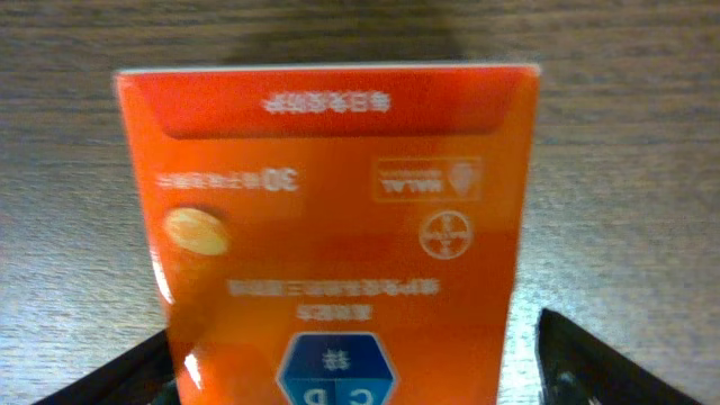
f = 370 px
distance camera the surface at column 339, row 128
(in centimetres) 5.9 cm
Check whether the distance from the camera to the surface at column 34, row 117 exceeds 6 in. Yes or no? No
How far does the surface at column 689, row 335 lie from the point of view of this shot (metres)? 0.110 m
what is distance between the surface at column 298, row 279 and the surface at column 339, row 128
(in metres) 0.028 m
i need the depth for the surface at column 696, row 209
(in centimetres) 10.0 cm
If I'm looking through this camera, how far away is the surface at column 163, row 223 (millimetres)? 65 mm
